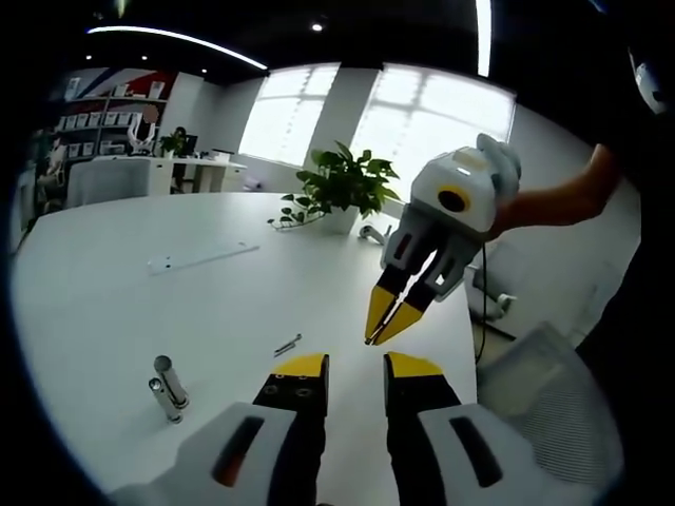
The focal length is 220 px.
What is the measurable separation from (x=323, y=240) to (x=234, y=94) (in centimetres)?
504.7

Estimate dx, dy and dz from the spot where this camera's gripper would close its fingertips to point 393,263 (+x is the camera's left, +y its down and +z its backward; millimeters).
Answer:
(-33, -53, -78)

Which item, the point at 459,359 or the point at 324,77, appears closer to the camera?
the point at 459,359

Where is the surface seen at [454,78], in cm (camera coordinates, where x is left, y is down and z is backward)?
(-126.1, -222.5, -188.2)

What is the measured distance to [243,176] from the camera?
2901 millimetres

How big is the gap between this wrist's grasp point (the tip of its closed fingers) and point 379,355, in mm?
236

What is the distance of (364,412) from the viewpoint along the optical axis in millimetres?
220

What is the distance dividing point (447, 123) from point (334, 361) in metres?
2.71

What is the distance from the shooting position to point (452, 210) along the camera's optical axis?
0.16 metres

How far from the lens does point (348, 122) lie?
251.2 centimetres

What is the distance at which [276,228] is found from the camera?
2.382 ft

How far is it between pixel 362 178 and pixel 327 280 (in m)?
0.49

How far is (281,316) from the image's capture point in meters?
0.34

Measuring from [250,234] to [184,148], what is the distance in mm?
3124

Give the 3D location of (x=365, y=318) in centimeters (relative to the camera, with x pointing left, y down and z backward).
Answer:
(-2.4, 11.8, -41.5)

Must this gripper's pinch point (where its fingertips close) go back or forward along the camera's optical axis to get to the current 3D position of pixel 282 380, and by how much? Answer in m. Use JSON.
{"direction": "back", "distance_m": 0.040}

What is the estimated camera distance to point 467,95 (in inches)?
73.95

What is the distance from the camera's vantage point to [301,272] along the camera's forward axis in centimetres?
50.3

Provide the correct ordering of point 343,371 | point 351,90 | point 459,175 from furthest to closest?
point 351,90
point 343,371
point 459,175

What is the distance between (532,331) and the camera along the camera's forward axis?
11.13 inches

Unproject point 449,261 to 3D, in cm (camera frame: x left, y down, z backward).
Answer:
(-8.6, 0.4, -18.5)

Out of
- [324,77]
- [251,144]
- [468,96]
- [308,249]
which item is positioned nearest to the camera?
[308,249]

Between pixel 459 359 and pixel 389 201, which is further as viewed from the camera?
pixel 389 201

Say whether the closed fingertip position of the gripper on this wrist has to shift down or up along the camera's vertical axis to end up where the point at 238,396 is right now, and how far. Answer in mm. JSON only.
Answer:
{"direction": "down", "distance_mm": 94}

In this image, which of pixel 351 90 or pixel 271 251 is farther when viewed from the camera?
pixel 351 90

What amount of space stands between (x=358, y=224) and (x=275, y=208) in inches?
18.17

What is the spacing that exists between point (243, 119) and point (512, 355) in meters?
4.85
